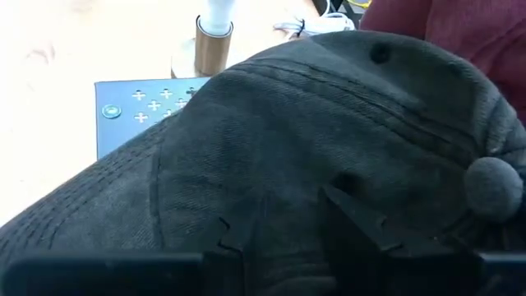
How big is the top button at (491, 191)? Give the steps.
Physical size ≈ 1.7 cm
Opposite edges: (480, 214), (505, 163)
Size in pixels = √((505 - 480)² + (214 - 163)²) = 57 px
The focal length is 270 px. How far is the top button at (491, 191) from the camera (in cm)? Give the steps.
Distance = focal length × physical size / size in pixels = 270 × 1.7 / 57 = 8.1 cm
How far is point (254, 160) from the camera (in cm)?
10.5
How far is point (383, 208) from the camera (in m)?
0.095
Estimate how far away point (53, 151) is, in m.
0.257
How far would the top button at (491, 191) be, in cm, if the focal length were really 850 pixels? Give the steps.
Distance = focal length × physical size / size in pixels = 850 × 1.7 / 57 = 25.4 cm
